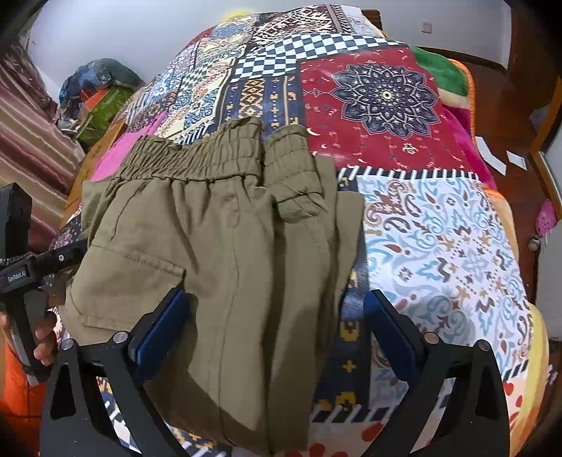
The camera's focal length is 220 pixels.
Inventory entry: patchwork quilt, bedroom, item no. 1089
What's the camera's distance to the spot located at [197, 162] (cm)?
14.3cm

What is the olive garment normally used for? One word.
Wearing

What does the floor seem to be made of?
Dark wood

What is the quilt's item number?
The quilt's item number is 1089.

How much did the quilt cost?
Can't tell from the photo

